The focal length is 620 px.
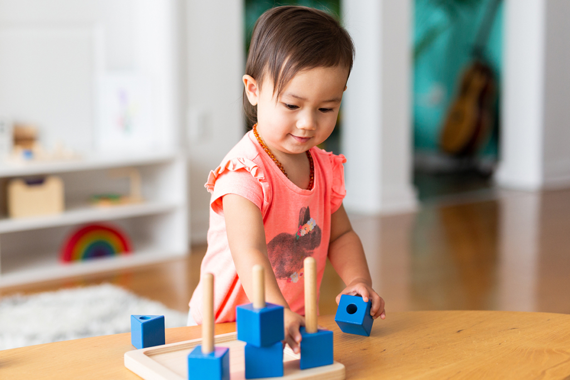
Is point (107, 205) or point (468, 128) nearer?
point (107, 205)

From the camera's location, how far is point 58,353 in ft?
2.26

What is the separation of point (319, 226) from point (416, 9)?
4.85 m

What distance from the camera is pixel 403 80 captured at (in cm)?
366

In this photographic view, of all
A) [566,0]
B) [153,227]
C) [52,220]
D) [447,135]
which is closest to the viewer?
[52,220]

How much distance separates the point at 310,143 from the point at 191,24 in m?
2.20

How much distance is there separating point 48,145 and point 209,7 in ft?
3.13

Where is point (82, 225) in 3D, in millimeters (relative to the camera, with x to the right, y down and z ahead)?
(-880, 155, 2711)

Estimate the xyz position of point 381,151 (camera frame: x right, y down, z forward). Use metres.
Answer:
(0.56, -0.23, 3.62)

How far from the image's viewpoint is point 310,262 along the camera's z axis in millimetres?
600

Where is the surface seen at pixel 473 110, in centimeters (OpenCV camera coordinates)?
(150, -63, 495)

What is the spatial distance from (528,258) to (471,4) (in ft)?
10.6

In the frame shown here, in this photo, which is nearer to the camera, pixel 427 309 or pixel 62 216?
pixel 427 309

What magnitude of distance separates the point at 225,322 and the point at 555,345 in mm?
453

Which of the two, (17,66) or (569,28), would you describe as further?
(569,28)

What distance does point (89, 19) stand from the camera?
109 inches

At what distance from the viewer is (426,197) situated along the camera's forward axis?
13.1 ft

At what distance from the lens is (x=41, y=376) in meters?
0.63

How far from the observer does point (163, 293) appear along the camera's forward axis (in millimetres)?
2236

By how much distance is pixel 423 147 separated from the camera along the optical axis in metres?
5.60

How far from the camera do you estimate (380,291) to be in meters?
2.21

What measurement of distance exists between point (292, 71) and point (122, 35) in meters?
2.33

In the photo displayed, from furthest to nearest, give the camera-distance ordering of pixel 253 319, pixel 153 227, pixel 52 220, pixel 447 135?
pixel 447 135 > pixel 153 227 > pixel 52 220 > pixel 253 319
